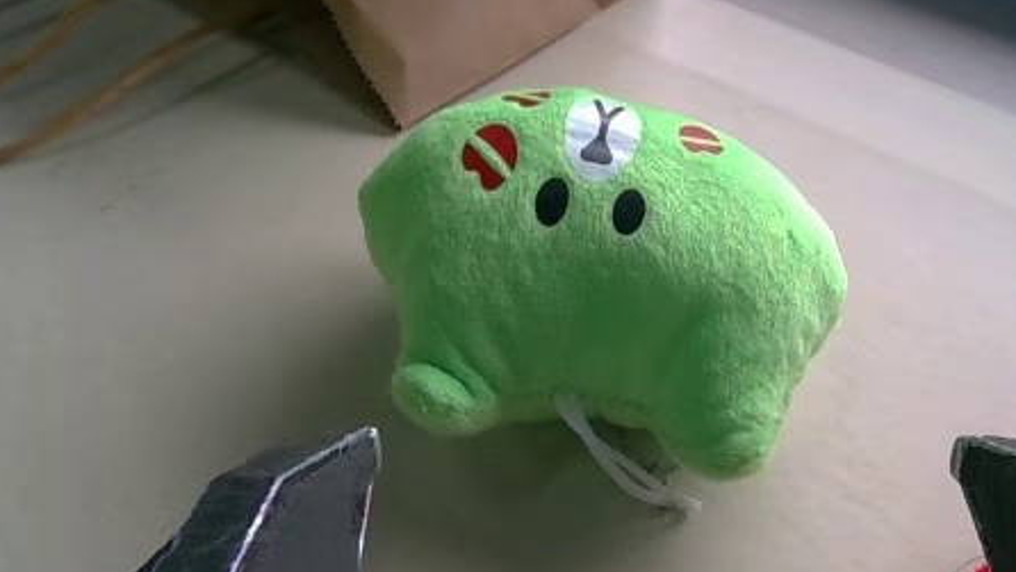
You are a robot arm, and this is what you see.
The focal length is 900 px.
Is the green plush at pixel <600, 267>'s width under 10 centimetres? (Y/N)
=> Y
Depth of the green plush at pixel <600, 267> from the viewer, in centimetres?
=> 17.0 centimetres
